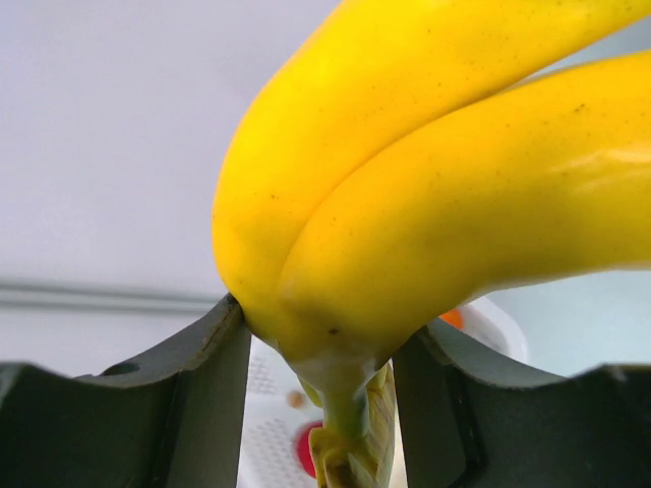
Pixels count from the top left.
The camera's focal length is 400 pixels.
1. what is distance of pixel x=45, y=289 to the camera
48.0cm.
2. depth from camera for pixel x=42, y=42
30.5cm.
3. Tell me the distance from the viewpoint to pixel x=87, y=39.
31.8cm.
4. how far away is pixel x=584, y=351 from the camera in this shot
33.8cm.
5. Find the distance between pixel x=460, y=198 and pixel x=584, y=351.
34.8cm.
